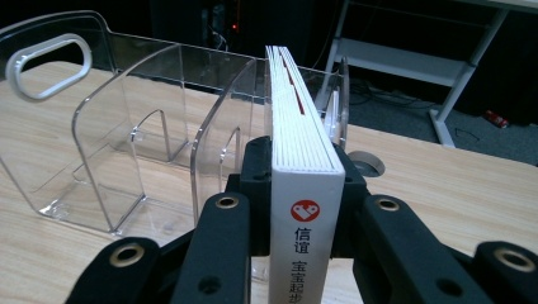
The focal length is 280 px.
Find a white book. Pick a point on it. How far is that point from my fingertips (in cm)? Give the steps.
Where the fingertips would meet: pixel (290, 167), depth: about 11.2 cm
White book: pixel (307, 170), depth: about 7.1 cm
Ahead = object depth - fingertip depth = 7.1 - 11.2 = -4.1 cm
Right of the fingertips: about 0.1 cm
Down from the fingertips: about -0.2 cm
Straight-line distance = sqrt(ahead^2 + right^2 + down^2) = sqrt((-4.1)^2 + 0.1^2 + (-0.2)^2) = 4.1 cm
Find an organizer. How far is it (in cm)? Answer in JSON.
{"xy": [133, 112], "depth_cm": 22.4}
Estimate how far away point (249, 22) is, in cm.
141.5
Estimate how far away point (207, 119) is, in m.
0.168
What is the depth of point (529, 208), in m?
0.316
